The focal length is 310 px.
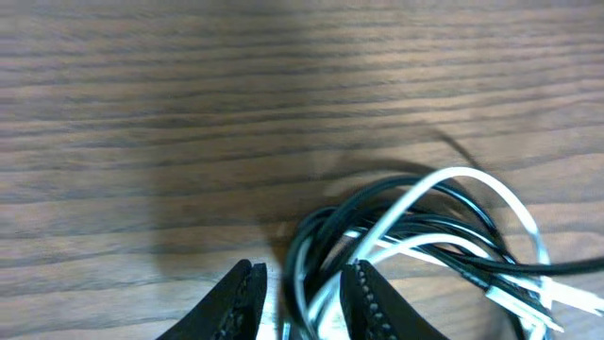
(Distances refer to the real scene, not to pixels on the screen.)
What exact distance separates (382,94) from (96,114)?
115mm

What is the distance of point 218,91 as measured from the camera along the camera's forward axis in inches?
4.80

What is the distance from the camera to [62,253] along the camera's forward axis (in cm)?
11.1

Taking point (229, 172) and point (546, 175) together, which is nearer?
point (229, 172)

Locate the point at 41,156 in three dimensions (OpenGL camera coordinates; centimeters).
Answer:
(-9.5, 0.5, -10.9)

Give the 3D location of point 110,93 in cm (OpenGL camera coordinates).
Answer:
(-7.3, 2.9, -11.4)

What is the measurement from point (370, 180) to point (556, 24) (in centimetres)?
12.9

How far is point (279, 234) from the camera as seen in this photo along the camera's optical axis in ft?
0.415

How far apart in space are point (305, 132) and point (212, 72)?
4.4 centimetres

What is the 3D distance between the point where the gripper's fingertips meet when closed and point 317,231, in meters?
0.031

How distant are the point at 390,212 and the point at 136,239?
9.7cm

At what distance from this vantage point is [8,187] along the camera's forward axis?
0.352 ft

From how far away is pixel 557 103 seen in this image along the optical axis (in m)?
0.155

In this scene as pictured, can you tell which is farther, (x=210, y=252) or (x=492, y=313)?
(x=492, y=313)

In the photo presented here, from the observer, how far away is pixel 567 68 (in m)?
0.157

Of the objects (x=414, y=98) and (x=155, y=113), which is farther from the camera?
(x=414, y=98)

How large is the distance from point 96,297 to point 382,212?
115 mm

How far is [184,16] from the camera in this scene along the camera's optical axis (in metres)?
0.119

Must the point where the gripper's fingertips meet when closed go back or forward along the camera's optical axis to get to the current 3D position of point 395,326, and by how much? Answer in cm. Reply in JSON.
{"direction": "back", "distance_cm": 3.6}

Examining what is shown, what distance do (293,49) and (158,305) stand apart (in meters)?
0.115

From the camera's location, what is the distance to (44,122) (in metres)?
0.110

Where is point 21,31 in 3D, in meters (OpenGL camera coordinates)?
(-0.101, 0.049, -0.108)

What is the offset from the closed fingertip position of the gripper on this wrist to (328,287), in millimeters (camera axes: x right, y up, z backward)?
(10, -9, -17)

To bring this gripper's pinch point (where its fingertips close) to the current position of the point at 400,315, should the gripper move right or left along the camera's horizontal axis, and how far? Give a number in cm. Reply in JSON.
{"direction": "right", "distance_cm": 2.1}

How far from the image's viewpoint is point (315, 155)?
0.130 meters
